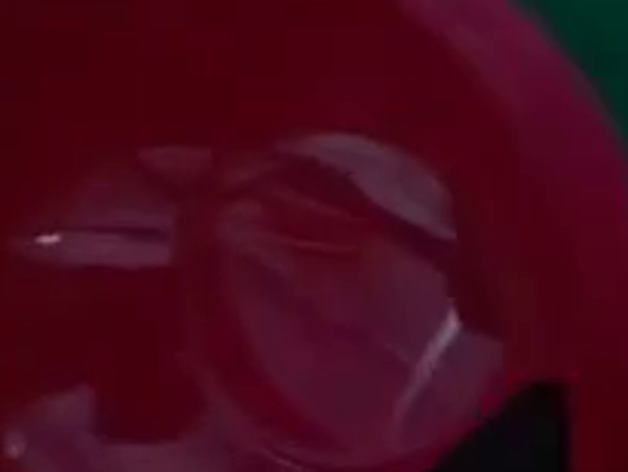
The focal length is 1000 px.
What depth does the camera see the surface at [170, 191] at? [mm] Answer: about 135 mm
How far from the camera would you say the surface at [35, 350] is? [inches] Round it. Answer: about 6 in
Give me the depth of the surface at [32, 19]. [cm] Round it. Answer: about 12 cm
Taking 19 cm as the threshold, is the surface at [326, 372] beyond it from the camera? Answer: no
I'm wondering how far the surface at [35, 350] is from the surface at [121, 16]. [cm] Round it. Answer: about 5 cm
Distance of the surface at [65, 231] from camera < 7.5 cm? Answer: no
